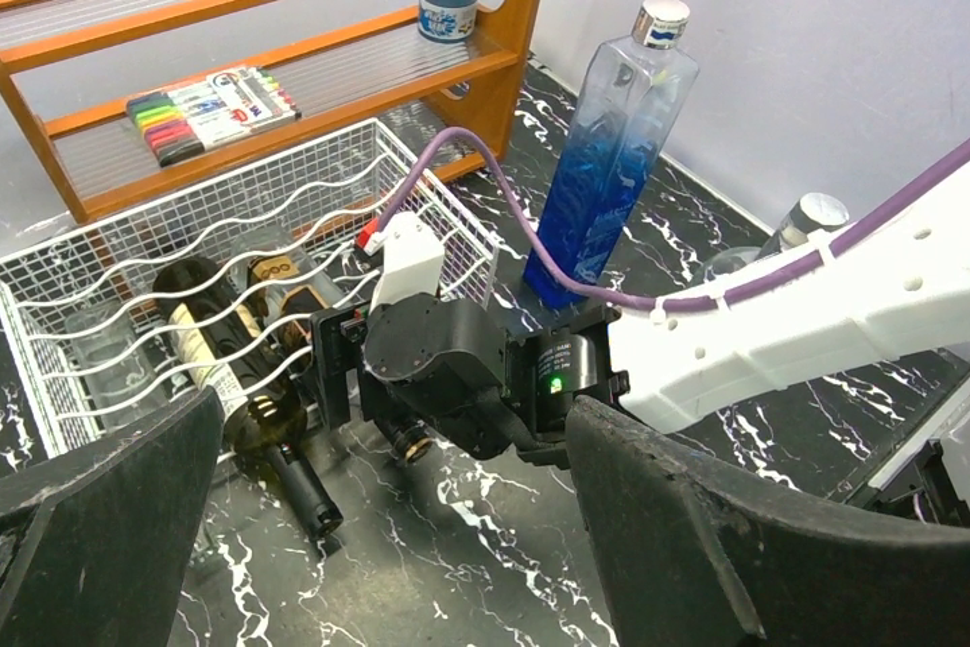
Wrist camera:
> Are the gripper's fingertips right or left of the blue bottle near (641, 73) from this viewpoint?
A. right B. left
B. left
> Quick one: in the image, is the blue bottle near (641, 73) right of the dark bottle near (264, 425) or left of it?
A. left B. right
B. right
